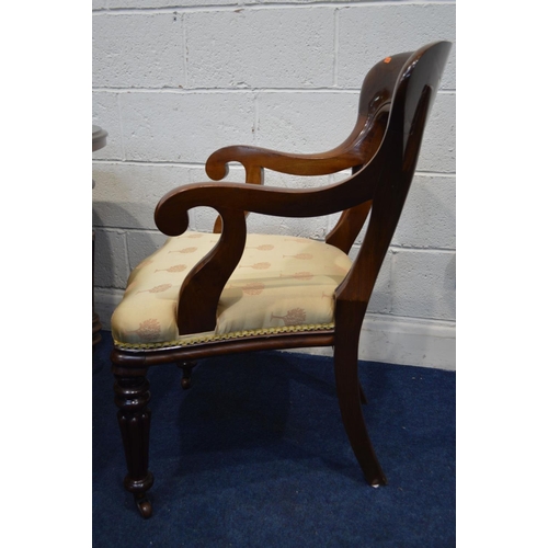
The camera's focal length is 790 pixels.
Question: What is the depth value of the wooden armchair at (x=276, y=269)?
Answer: roughly 180 cm

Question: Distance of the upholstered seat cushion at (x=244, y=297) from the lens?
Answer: roughly 168 cm

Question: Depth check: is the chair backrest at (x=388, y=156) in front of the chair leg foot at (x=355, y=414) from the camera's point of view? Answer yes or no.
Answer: yes

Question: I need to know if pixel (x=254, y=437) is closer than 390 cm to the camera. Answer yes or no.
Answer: yes

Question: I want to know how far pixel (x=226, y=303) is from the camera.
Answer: roughly 167 cm

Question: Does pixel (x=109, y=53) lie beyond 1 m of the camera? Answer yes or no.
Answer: yes

